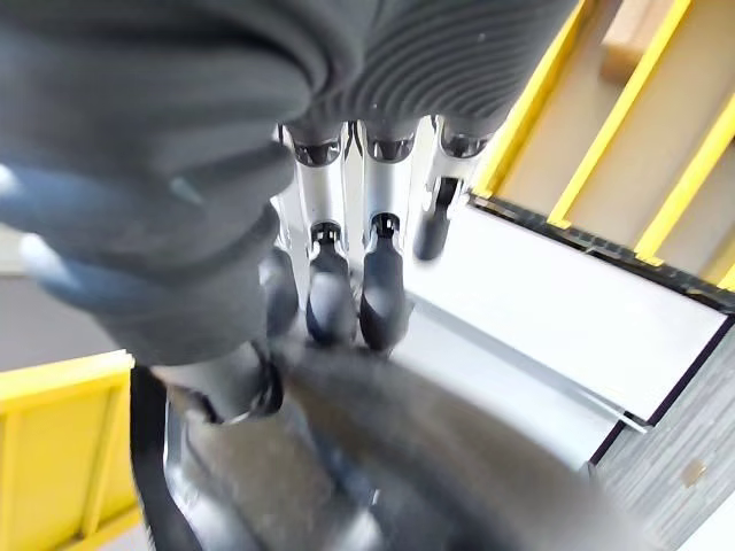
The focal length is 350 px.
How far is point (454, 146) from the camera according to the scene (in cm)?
11.2

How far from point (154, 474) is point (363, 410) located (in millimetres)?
64

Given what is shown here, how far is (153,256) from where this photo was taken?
5.4 centimetres

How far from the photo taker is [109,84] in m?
0.040

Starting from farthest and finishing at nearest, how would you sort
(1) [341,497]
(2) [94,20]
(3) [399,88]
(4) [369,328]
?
1. (4) [369,328]
2. (1) [341,497]
3. (3) [399,88]
4. (2) [94,20]

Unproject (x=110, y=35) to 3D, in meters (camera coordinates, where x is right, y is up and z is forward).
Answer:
(-0.027, 0.028, 0.037)

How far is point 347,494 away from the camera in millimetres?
82

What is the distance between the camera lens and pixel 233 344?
0.071 meters

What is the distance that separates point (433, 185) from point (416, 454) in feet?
0.342

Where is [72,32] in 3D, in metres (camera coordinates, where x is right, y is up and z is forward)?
(-0.031, 0.028, 0.036)

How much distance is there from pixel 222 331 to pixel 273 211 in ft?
0.082

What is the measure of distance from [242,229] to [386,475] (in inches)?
2.31

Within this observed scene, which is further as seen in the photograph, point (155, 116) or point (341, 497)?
point (341, 497)

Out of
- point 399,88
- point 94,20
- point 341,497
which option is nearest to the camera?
point 94,20

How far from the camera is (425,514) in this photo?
66 mm

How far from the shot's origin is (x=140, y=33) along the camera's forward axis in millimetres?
37

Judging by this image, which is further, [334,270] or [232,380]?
[334,270]

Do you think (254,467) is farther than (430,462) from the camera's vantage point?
Yes

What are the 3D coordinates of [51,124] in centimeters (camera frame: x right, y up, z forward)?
(-3.6, 2.0, 4.1)

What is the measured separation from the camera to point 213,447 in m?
0.092

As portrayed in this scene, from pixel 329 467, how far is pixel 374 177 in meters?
0.103

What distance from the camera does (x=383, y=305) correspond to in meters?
0.120

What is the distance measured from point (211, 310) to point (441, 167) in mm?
102
